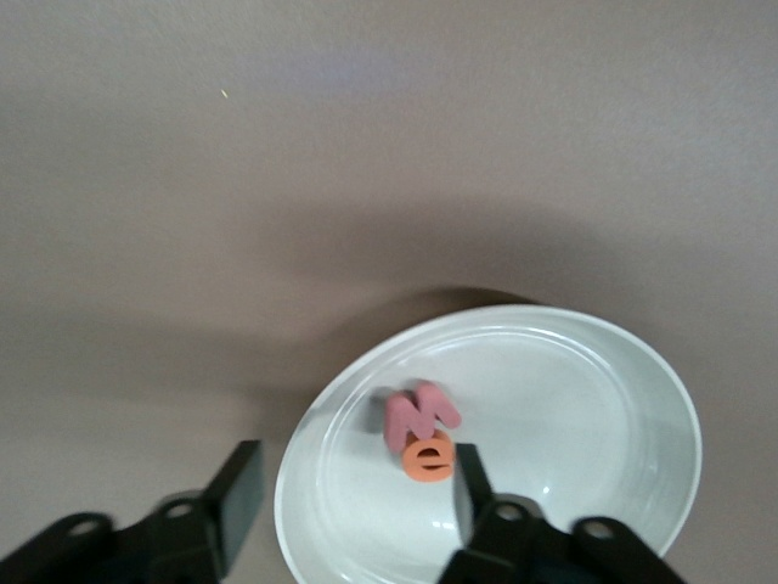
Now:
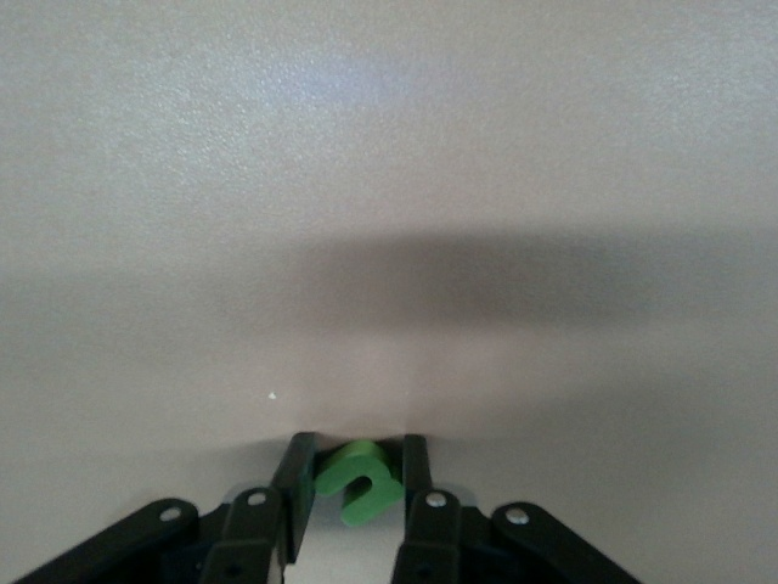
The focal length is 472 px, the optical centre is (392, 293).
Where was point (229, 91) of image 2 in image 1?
out of view
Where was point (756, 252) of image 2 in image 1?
[74, 260]
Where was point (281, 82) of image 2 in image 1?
out of view
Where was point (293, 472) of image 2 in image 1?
on the gripper
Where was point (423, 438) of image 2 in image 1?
on the gripper
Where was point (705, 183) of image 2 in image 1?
[29, 197]
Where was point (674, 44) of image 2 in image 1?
out of view
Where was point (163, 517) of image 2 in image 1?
on the gripper
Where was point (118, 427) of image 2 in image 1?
out of view
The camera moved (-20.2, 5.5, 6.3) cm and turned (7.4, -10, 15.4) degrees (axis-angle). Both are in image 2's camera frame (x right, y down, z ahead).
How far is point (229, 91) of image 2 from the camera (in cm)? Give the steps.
In image 1: out of view, so can't triangulate
Estimated depth ≈ 13.7 cm
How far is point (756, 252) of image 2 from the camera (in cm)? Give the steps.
In image 1: (74, 260)
Lens distortion: small
Without the rotation = (74, 260) rotated by (-7.4, 10, -15.4) degrees = (189, 389)
Disparity in x = 189 - 756 = -567 px
Pixels from centre = 189 - 392 = -203 px
Depth = (focal length * move right - pixels from centre * move ahead) / disparity = (472 * (-20.2) - (-203) * 6.3) / (-567) = (-9534.4 - (-1278.9)) / (-567) = -8255.5 / (-567) = 14.6 cm
